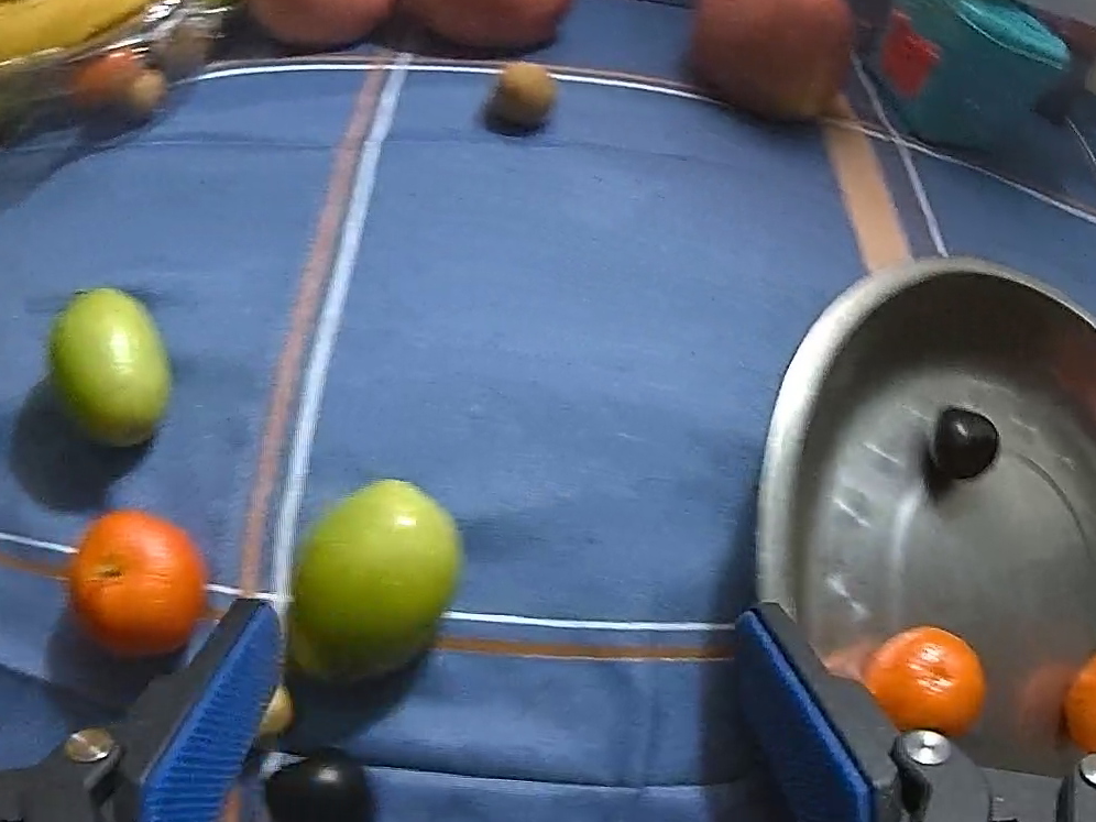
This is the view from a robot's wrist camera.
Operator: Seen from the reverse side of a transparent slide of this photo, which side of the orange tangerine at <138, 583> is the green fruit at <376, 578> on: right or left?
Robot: left
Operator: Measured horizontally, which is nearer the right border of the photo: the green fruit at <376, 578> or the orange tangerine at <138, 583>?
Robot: the green fruit
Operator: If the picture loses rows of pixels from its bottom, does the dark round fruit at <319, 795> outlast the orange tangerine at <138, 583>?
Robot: no
